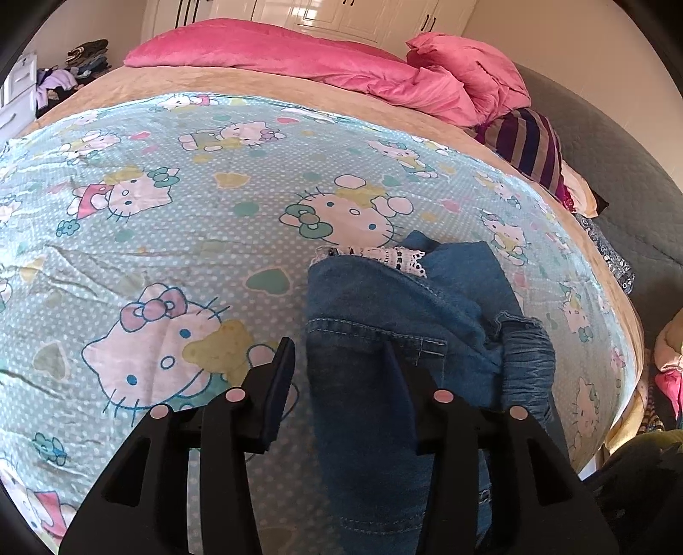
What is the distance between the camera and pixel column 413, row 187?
About 11.9 inches.
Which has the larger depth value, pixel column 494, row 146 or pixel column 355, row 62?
Pixel column 494, row 146.
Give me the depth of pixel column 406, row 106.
About 25.2 inches.
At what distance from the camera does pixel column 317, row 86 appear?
About 21.7 inches.
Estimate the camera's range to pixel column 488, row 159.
About 23.5 inches.
